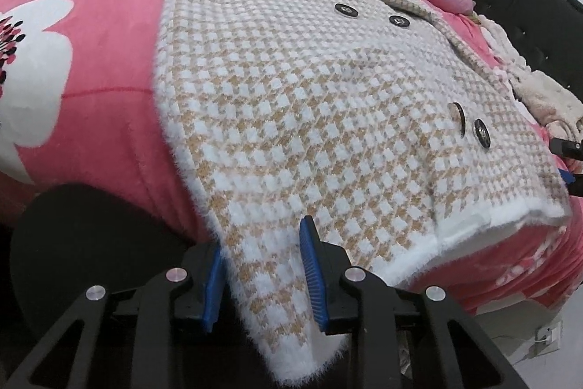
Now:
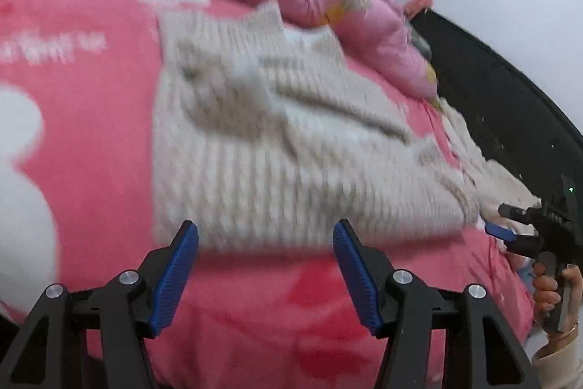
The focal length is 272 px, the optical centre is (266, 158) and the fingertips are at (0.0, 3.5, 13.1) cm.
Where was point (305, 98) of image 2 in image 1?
out of view
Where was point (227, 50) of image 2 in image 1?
out of view
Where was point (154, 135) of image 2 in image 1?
out of view
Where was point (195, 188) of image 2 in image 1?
[206, 24]
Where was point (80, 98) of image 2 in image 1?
out of view
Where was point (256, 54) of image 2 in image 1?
out of view
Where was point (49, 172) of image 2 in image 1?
[74, 24]
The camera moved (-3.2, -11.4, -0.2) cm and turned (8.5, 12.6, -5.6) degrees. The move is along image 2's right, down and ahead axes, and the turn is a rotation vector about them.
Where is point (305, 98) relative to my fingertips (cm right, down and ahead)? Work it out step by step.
Match in image 1: out of view, so can't triangulate
Depth ≈ 34.2 cm
Right of the camera ≈ 5.1 cm
Down from the camera ≈ -7.8 cm
Offset = (right, down, depth) - fingertips = (5.1, -7.8, 34.2) - (0.0, 3.5, 13.1) = (5.1, -11.3, 21.1) cm
Between the fingers? no
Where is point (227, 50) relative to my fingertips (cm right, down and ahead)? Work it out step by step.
Match in image 1: out of view, so can't triangulate
Depth ≈ 30.9 cm
Right of the camera ≈ -4.7 cm
Down from the camera ≈ -13.2 cm
Offset = (right, down, depth) - fingertips = (-4.7, -13.2, 30.9) - (0.0, 3.5, 13.1) = (-4.7, -16.7, 17.8) cm
Between the fingers? no
